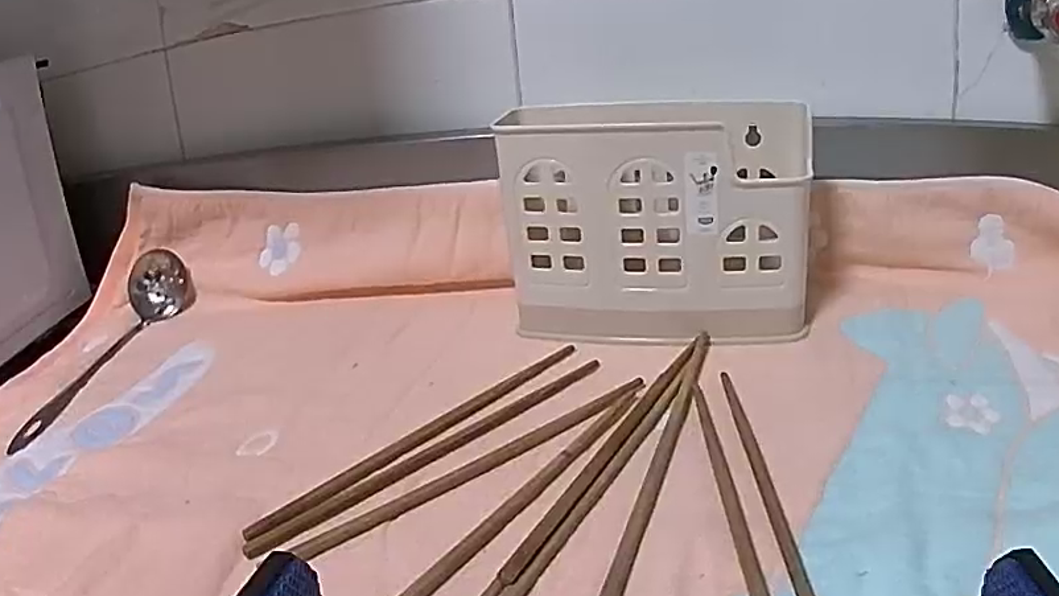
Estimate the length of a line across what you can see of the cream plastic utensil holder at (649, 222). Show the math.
Real size: about 18.8 cm
Edge pixels: (506, 222), (807, 222)
Apparent size = 807 - 506 = 301 px
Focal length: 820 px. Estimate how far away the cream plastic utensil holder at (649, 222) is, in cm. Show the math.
Depth = focal length * real size / apparent size = 820 * 18.8 / 301 = 51.2 cm
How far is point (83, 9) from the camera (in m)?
0.592
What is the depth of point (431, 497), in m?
0.387
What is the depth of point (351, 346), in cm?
54.2
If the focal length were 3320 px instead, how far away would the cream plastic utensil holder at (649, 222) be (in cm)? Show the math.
Depth = focal length * real size / apparent size = 3320 * 18.8 / 301 = 207.4 cm
